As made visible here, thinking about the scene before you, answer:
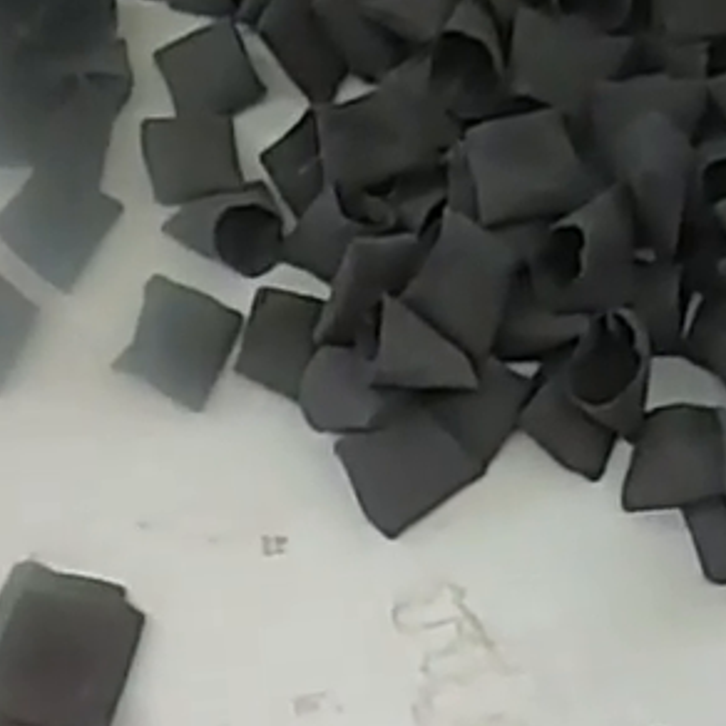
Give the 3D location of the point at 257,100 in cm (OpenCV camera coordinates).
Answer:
(-4.2, -10.5, 59.3)

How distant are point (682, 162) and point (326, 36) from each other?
156mm

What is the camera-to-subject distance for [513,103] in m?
0.546

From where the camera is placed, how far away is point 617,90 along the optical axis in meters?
0.547

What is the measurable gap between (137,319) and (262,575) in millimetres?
105

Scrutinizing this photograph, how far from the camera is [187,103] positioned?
0.595 meters

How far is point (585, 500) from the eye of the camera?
0.514 meters

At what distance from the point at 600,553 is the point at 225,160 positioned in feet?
0.675

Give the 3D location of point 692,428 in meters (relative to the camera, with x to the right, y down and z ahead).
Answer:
(0.111, 0.022, 0.502)

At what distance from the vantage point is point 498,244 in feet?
1.664

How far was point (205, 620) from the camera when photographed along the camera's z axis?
18.92 inches

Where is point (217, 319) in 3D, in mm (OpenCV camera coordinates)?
(-52, -16, 530)

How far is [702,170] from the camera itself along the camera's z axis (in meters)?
0.524

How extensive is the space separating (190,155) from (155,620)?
0.187m

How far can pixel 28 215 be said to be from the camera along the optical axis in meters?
0.547

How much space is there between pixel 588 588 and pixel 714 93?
0.187 metres

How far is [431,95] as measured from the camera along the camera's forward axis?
552 millimetres

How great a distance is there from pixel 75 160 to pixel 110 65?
0.051 meters
